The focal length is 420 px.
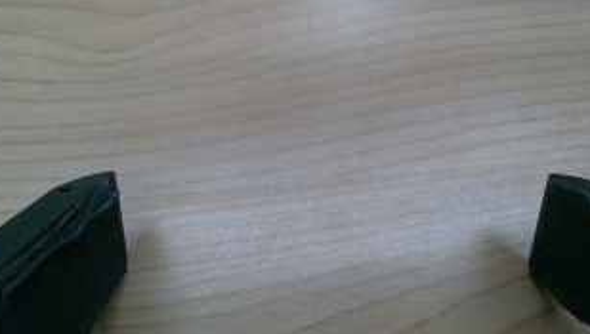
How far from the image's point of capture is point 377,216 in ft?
0.340

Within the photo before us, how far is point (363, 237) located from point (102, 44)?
97mm

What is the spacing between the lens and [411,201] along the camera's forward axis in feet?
0.346

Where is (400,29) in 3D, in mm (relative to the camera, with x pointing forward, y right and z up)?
(130, 32, 42)

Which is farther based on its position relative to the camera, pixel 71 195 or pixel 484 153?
pixel 484 153

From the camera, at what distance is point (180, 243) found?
10.0 centimetres

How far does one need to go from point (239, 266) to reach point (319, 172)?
0.032 metres

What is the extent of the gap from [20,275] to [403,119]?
95 millimetres

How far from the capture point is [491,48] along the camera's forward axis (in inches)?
5.01

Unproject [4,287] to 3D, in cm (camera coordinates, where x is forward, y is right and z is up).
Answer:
(5.3, -3.9, -1.6)

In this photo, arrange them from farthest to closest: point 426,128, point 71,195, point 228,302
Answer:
point 426,128, point 228,302, point 71,195

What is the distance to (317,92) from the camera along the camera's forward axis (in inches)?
4.71

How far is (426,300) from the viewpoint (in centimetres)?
9.5

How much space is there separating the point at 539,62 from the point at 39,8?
15.7 centimetres

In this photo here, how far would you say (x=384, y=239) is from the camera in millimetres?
101

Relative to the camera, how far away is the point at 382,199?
4.16 inches

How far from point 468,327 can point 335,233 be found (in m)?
0.036

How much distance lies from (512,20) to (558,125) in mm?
39

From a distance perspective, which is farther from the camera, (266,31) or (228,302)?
(266,31)

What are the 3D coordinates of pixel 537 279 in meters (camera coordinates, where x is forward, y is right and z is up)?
(0.097, 0.057, -0.026)

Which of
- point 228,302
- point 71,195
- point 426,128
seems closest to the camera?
point 71,195

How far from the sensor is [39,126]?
0.114 m

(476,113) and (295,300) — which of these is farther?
(476,113)
